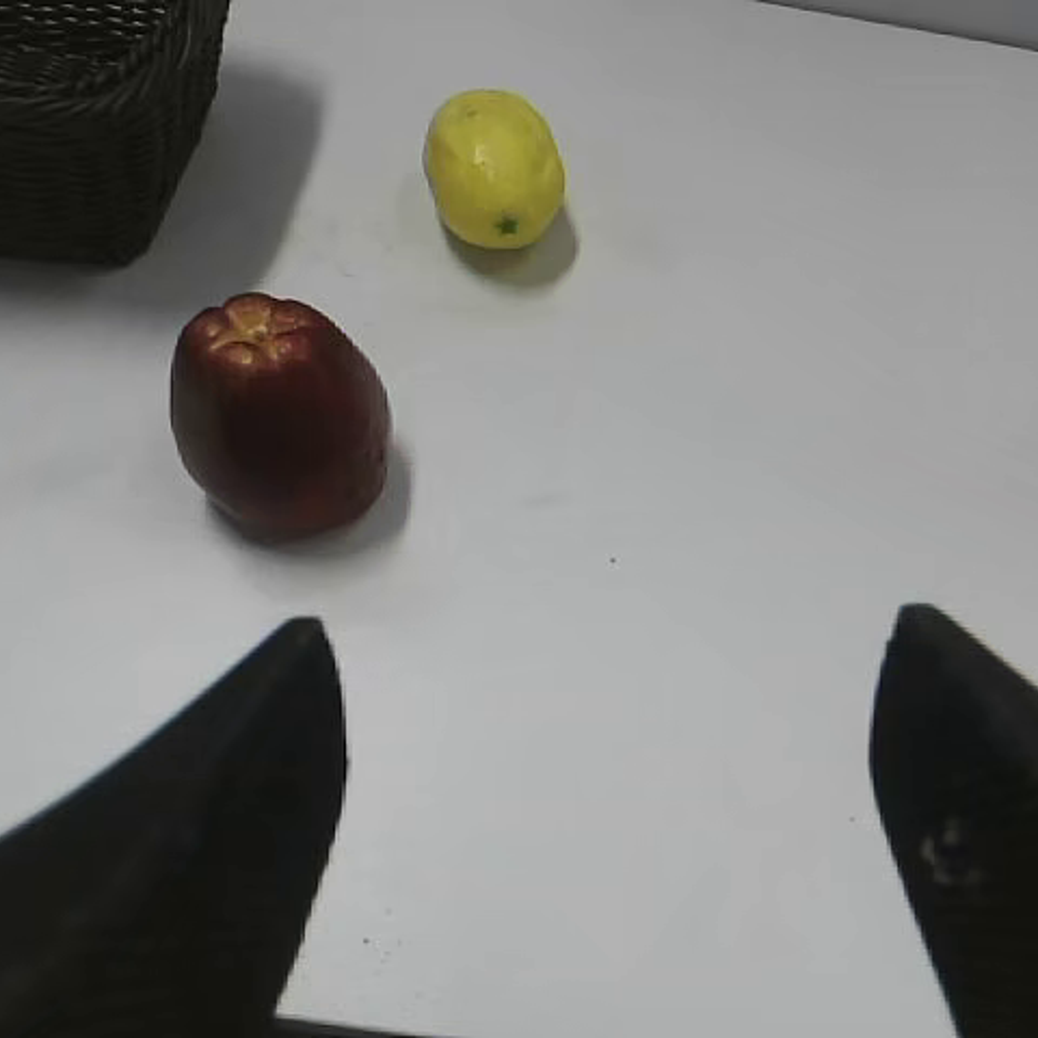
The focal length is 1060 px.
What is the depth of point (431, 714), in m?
0.349
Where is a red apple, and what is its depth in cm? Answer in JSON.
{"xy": [280, 418], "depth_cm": 34.3}
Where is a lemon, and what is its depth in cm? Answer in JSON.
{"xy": [496, 165], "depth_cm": 45.8}
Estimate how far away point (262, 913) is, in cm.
9.6
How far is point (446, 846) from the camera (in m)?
0.323
